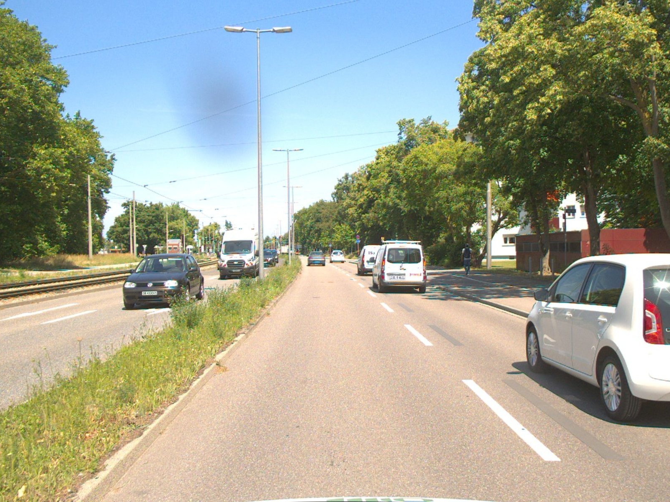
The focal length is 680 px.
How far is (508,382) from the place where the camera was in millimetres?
7933

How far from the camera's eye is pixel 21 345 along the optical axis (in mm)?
11887

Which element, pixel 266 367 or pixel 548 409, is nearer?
pixel 548 409

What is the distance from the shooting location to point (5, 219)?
52480 millimetres

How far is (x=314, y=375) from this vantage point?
8.39 metres

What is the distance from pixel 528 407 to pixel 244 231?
34.6 metres

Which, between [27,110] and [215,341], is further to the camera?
[27,110]

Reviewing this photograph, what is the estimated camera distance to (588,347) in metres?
6.82

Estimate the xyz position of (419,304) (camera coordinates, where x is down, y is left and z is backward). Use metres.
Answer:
(1.48, -2.45, -19.48)

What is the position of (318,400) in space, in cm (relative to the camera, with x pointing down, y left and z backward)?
(147, 17, -697)

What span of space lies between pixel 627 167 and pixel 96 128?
141 feet

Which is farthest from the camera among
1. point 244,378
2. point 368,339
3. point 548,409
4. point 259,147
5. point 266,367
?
point 259,147

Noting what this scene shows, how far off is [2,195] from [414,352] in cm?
5805

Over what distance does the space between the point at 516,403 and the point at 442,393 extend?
0.85m

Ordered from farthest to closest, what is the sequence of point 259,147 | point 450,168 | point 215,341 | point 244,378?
point 450,168
point 259,147
point 215,341
point 244,378

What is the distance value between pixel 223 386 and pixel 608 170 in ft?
68.1

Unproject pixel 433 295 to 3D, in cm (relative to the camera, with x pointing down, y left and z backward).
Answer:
(149, -342, -2352)

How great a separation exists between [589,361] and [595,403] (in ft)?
1.35

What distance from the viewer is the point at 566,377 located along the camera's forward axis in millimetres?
7846

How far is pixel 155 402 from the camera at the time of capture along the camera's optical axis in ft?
19.6

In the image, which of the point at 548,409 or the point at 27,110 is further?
the point at 27,110

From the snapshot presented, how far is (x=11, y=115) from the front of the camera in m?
45.8

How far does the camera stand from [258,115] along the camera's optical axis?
23.2 meters
